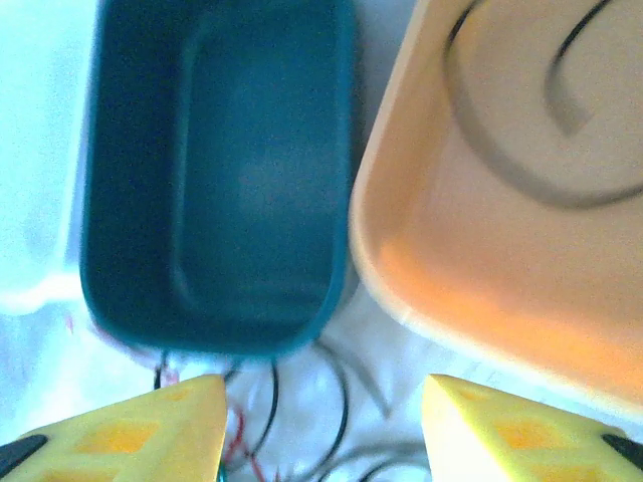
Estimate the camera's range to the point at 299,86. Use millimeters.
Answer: Approximately 254 millimeters.
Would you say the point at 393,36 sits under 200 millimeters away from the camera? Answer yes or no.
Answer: no
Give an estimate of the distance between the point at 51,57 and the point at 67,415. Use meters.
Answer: My estimate is 0.310 meters.
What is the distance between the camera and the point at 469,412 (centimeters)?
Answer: Its depth is about 7.1 centimeters.
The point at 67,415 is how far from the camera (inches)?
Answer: Maybe 12.3 inches.
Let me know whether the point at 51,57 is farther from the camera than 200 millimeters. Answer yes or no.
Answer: yes
